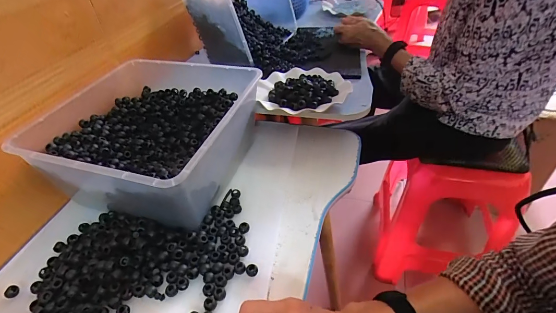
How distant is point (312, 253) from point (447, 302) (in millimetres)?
170

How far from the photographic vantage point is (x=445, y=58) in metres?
0.672

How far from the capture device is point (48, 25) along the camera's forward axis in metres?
0.474

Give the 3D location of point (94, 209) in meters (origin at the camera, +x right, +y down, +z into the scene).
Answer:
(-0.305, 0.088, 0.505)

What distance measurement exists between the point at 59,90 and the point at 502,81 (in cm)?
81.7

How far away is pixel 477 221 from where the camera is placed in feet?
3.918

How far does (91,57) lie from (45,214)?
0.952ft

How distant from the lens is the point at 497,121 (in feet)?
2.160

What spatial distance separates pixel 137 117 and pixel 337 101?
385 mm

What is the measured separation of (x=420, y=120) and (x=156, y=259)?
2.116 ft

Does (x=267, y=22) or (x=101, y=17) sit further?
(x=267, y=22)

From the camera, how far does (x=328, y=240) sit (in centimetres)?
85.1

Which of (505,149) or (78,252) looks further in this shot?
(505,149)

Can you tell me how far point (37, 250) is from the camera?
1.534ft

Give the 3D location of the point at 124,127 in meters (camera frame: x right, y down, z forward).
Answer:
(-0.291, -0.056, 0.578)

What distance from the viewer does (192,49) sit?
907 millimetres

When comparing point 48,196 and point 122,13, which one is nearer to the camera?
point 48,196

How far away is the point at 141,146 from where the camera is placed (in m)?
0.559

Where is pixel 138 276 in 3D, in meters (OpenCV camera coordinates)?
(-0.185, 0.159, 0.405)

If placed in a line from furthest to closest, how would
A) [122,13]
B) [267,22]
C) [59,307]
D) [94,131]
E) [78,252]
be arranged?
[267,22] → [122,13] → [94,131] → [78,252] → [59,307]

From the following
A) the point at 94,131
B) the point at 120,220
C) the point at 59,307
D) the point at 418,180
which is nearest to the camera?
the point at 59,307

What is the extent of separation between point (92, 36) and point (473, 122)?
790 mm

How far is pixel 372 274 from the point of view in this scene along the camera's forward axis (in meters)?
1.118
